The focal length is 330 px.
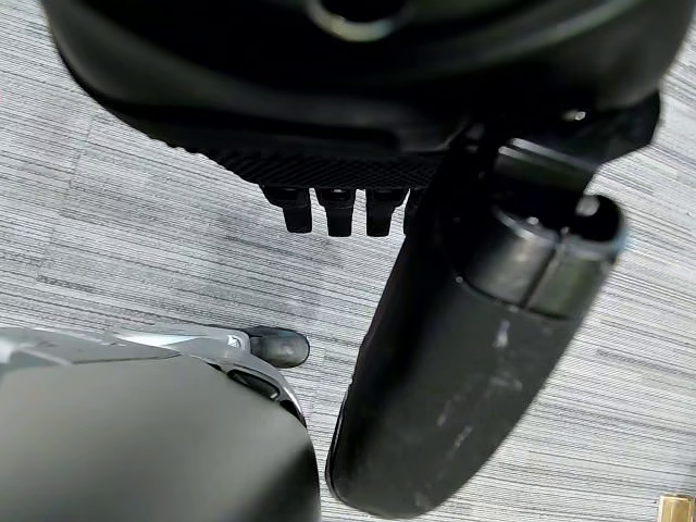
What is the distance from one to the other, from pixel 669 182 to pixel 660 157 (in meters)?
0.067

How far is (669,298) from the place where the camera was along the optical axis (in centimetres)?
79.7

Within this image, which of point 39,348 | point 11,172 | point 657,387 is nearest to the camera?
point 39,348

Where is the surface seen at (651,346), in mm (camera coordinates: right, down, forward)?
(674, 166, 773)

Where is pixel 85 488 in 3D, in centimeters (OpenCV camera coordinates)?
(-6.3, 4.9, 7.4)

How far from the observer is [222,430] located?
117mm

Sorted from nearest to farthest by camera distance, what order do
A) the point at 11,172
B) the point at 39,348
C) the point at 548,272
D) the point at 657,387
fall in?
1. the point at 548,272
2. the point at 39,348
3. the point at 11,172
4. the point at 657,387

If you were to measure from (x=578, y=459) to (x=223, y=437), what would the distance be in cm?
84.3

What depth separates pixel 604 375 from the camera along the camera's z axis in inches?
28.87

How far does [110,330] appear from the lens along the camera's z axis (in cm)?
51.2

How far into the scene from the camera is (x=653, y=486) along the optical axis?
74.3cm

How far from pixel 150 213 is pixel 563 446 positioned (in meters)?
0.906

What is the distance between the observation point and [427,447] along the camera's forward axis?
2.41 inches

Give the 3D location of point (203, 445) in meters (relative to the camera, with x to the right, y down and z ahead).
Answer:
(-0.051, 0.055, 0.106)

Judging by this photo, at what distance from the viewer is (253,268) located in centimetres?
56.4

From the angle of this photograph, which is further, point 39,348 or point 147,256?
point 147,256

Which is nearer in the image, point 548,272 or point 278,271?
point 548,272

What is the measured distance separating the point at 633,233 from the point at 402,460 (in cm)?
96.9

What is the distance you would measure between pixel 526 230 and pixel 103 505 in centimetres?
10.4

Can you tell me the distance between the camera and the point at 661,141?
84.3 cm

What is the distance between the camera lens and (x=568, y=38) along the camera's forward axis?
0.131 feet

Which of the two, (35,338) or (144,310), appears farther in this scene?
(144,310)

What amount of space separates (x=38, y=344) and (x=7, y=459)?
0.061 m
